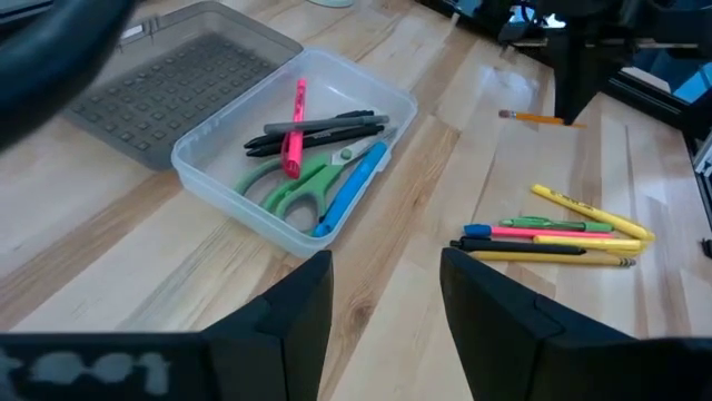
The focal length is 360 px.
From the camera's view, if a tape measure were pulled out from the green-handled scissors to reach the gripper, which way would it extend, left or right?
a) left b) right
Answer: b
Hand placement for shoving the green-handled scissors away from the gripper: right or left side of it, from the camera's view?
a) right b) left
Answer: a
